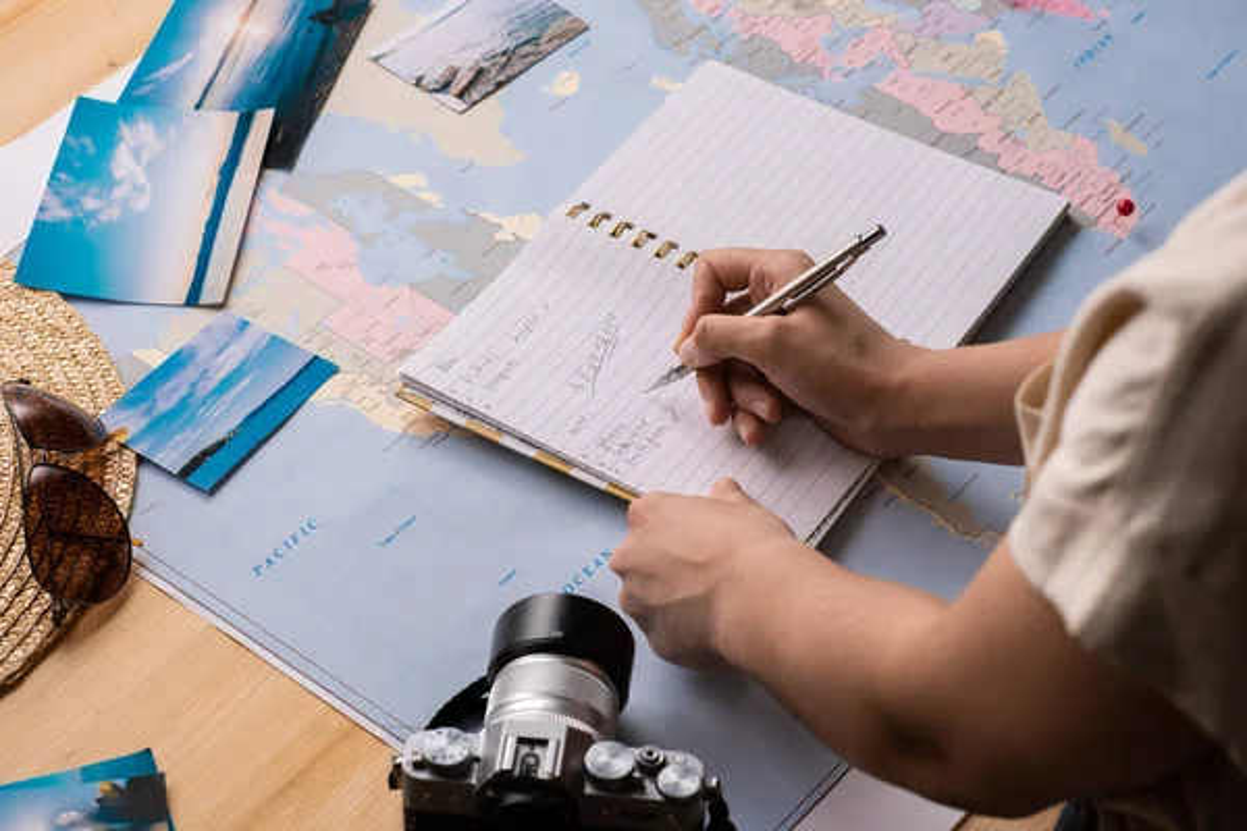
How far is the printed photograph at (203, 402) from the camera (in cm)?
100.0
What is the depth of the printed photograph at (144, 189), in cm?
111.6
